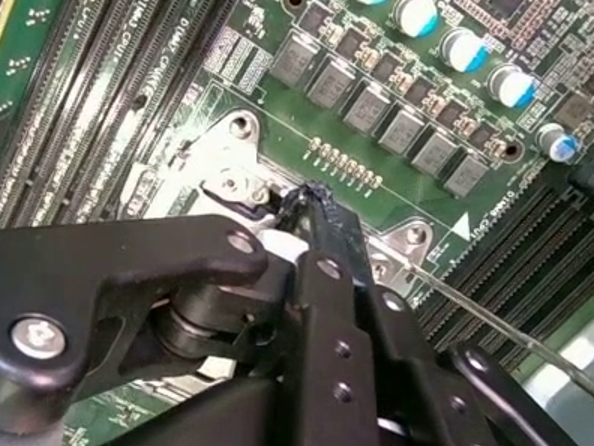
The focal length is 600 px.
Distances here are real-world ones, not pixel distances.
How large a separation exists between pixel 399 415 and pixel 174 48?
9.8 centimetres

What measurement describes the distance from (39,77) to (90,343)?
0.306 ft

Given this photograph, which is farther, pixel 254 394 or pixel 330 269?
pixel 330 269

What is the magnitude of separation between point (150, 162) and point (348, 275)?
6.4 cm

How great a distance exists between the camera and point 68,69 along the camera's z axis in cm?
14.4

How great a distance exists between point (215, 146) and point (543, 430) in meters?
0.099

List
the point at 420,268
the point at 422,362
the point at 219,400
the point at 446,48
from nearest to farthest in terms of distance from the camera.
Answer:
the point at 219,400 → the point at 422,362 → the point at 446,48 → the point at 420,268

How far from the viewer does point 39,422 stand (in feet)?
0.225

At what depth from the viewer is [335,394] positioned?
0.275ft

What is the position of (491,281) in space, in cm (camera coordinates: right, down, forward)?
(5.6, 1.7, 17.2)

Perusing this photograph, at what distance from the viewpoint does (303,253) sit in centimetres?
12.4

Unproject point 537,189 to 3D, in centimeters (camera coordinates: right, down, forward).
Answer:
(6.3, -0.8, 15.9)

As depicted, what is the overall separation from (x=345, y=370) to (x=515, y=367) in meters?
0.115

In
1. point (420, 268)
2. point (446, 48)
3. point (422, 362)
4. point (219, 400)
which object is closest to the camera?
point (219, 400)

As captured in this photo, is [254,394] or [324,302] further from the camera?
[324,302]

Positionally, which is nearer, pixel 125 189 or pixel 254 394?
pixel 254 394

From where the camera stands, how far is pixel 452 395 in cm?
9.7

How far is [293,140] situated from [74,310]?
89 mm

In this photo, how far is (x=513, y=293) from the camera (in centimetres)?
17.4

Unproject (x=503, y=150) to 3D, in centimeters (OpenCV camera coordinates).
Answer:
(5.3, -1.8, 15.6)

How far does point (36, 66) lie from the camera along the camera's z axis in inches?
5.50

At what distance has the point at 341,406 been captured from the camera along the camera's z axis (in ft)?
0.262

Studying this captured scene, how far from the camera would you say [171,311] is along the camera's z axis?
110 millimetres
